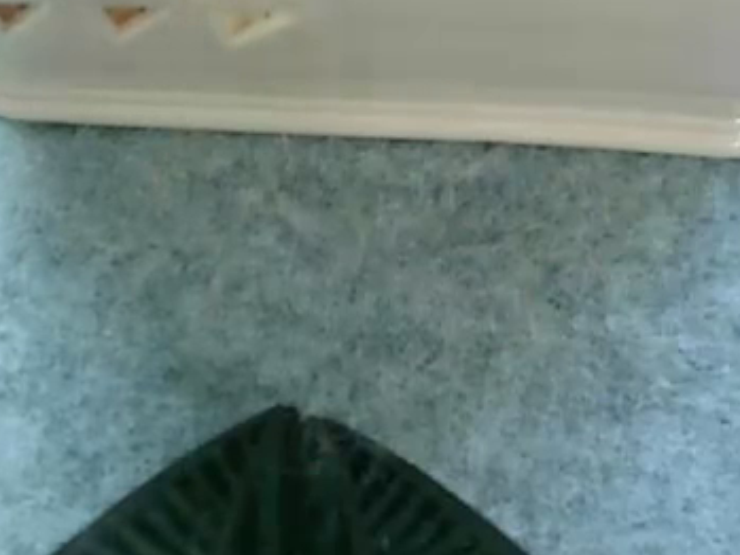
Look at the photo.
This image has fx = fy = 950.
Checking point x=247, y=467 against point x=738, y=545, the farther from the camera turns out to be point x=738, y=545.
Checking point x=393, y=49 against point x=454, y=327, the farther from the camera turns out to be point x=454, y=327.
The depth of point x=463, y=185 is 14.8 centimetres.
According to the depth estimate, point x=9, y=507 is 14.5 centimetres from the camera.
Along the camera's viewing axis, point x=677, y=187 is 14.5 centimetres out.
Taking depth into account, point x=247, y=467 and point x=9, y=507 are 5.2 centimetres apart.
